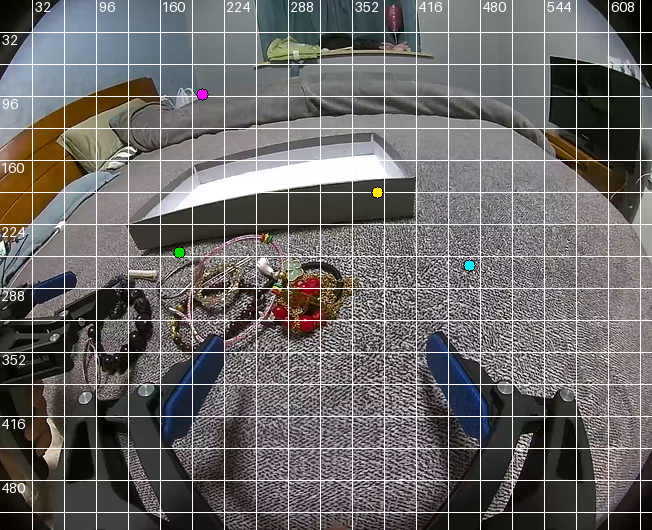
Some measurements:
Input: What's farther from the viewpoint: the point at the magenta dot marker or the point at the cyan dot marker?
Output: The point at the magenta dot marker.
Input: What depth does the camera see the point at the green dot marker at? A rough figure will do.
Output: 0.21 m.
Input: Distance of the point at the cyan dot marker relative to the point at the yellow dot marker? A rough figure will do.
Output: 0.09 m.
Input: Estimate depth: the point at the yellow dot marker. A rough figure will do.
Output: 0.19 m.
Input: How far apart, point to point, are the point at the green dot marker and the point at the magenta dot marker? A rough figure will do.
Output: 2.69 m.
